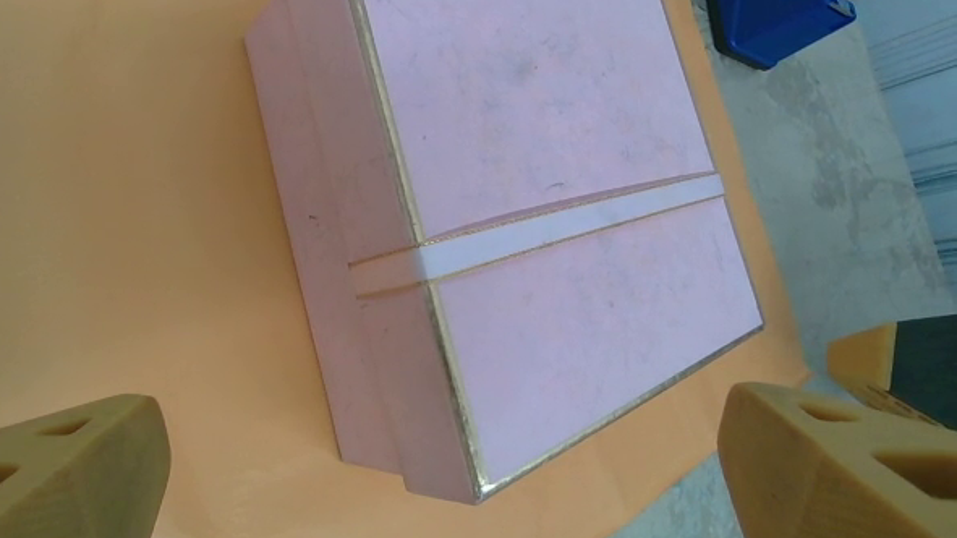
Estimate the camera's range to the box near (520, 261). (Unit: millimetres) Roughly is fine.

168 millimeters.

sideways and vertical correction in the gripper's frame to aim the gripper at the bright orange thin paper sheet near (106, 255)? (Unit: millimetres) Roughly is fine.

Left by 92 millimeters, down by 21 millimeters.

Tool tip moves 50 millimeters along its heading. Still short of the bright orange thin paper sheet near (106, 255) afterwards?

Yes.

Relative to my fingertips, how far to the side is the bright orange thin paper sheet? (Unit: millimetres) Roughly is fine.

Left by 92 millimeters.

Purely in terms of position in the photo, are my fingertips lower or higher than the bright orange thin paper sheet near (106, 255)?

Lower.

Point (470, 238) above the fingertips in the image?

Yes.

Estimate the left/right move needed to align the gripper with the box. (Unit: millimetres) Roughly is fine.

Right by 22 millimeters.

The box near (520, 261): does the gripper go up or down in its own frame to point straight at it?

Down.

